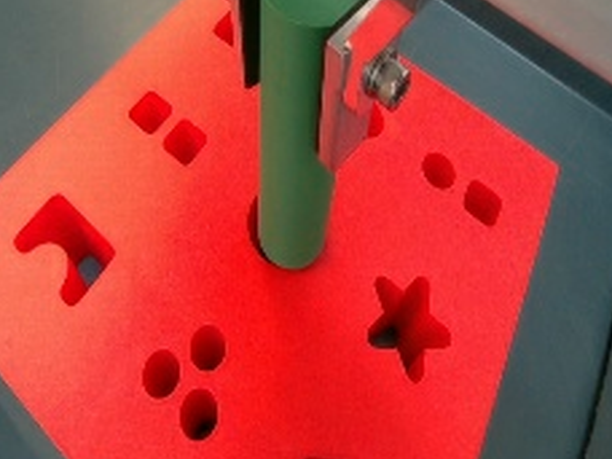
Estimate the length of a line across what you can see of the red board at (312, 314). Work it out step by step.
Actual size ≈ 23.8 cm
Edge pixels: (6, 174), (494, 398)
Apparent size = √((494 − 6)² + (398 − 174)²) = 537 px
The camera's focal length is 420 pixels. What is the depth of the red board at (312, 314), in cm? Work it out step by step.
Depth = focal length × actual size ÷ apparent size = 420 × 23.8 ÷ 537 = 18.6 cm
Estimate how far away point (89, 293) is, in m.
0.181
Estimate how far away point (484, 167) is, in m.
0.227
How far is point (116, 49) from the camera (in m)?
0.311
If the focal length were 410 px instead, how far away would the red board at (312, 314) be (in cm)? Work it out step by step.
Depth = focal length × actual size ÷ apparent size = 410 × 23.8 ÷ 537 = 18.2 cm
